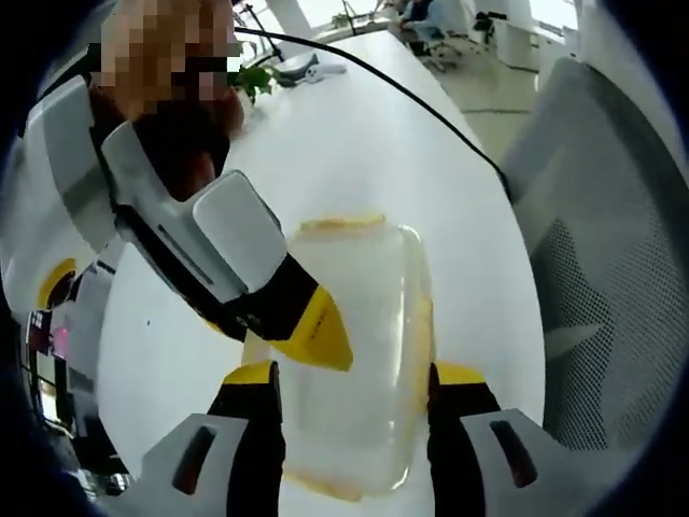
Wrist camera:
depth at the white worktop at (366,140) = 312 millimeters
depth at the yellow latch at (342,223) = 250 millimeters
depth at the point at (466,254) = 191 millimeters
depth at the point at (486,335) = 155 millimeters
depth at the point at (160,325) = 290 millimeters
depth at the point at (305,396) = 178 millimeters
